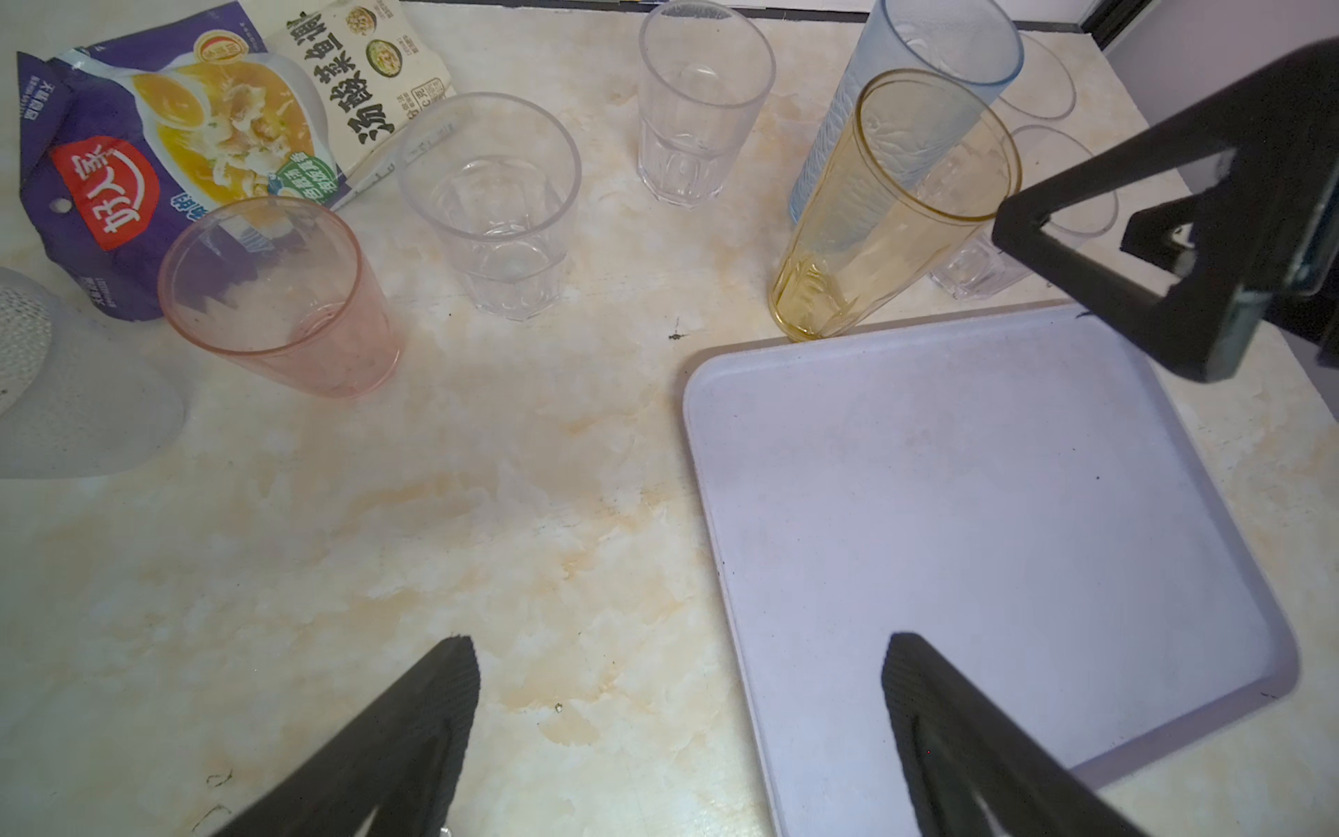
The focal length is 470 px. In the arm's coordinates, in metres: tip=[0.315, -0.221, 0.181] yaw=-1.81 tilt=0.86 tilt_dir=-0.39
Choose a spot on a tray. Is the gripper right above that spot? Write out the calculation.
Tray: at (955, 480)
Spot straight below the gripper: (618, 627)
Offset right in the image ≈ 0.221 m
Offset up in the image ≈ 0.081 m
Image right, in the arm's axes = (cos(yaw), sin(yaw)) = (cos(-1.81), sin(-1.81)) = (-0.237, -0.972)
Image up, in the arm's axes = (-sin(yaw), cos(yaw)) = (0.972, -0.237)
Move = offset right × image right + offset up × image up = 0.221 × (-0.237, -0.972) + 0.081 × (0.972, -0.237) = (0.026, -0.234) m
Target = tip + move = (0.315, -0.221) + (0.026, -0.234) = (0.341, -0.455) m
Distance to move = √(0.026² + (-0.234)²) = 0.235 m
Lined up (within 0.02 m)? 0.235 ≥ 0.02, so no
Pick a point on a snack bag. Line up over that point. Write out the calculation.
Snack bag: at (188, 117)
Spot straight below the gripper: (618, 627)
Offset right in the image ≈ -0.271 m
Offset up in the image ≈ 0.265 m
Image right, in the arm's axes = (cos(yaw), sin(yaw)) = (cos(-1.81), sin(-1.81)) = (-0.237, -0.972)
Image up, in the arm's axes = (-sin(yaw), cos(yaw)) = (0.972, -0.237)
Move = offset right × image right + offset up × image up = -0.271 × (-0.237, -0.972) + 0.265 × (0.972, -0.237) = (0.322, 0.201) m
Target = tip + move = (0.315, -0.221) + (0.322, 0.201) = (0.637, -0.020) m
Distance to move = √(0.322² + 0.201²) = 0.380 m
Lined up before moving (within 0.02 m)? 0.380 ≥ 0.02, so no
